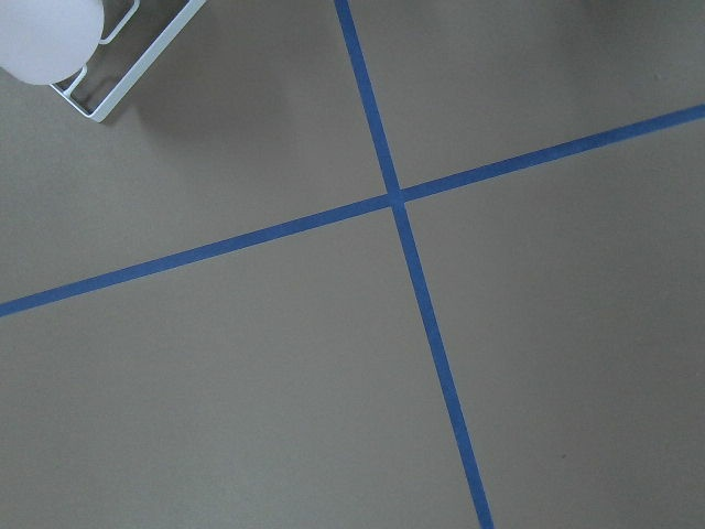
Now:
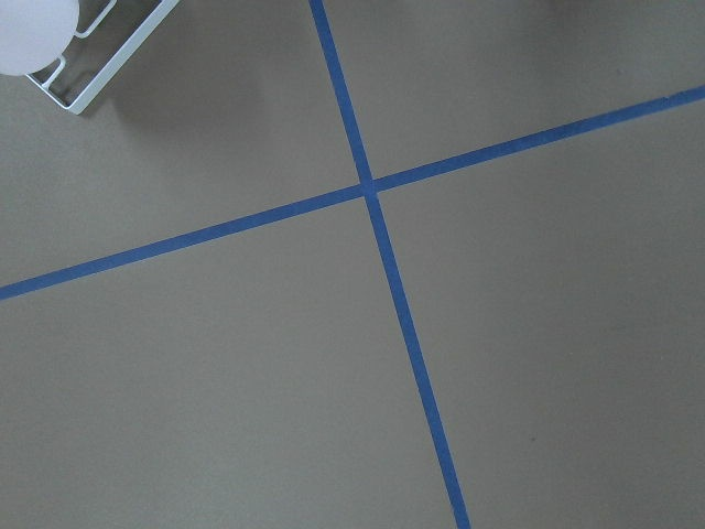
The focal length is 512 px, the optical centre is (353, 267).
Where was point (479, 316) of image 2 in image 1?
[510, 330]
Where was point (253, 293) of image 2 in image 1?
[278, 305]
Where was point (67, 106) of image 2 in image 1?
[89, 114]
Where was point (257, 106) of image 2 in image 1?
[282, 113]
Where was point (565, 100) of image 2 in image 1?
[600, 107]
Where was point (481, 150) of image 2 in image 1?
[513, 159]
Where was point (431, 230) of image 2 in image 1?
[460, 242]
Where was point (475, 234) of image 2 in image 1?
[506, 245]
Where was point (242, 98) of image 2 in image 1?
[267, 105]
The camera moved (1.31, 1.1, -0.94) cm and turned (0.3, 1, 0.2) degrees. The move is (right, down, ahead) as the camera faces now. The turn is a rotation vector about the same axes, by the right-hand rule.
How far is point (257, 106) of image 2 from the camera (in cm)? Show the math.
In image 1: (282, 113)
Lens distortion: small
With the camera's turn undone = (282, 113) rotated by (-0.3, -1, -0.2) degrees = (272, 116)
Disparity in x = 272 - 257 = 15 px
Pixels from centre = 272 - 353 = -81 px
Depth = (focal length * move right - pixels from centre * move ahead) / disparity = (512 * 1.31 - (-81) * (-0.94)) / 15 = (670.72 - 76.14) / 15 = 594.58 / 15 = 39.6 cm
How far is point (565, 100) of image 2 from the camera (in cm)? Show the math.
In image 1: (600, 107)
Lens distortion: small
With the camera's turn undone = (600, 107) rotated by (-0.3, -1, -0.2) degrees = (588, 110)
Disparity in x = 588 - 565 = 23 px
Pixels from centre = 588 - 353 = 235 px
Depth = (focal length * move right - pixels from centre * move ahead) / disparity = (512 * 1.31 - 235 * (-0.94)) / 23 = (670.72 - (-220.9)) / 23 = 891.62 / 23 = 38.8 cm
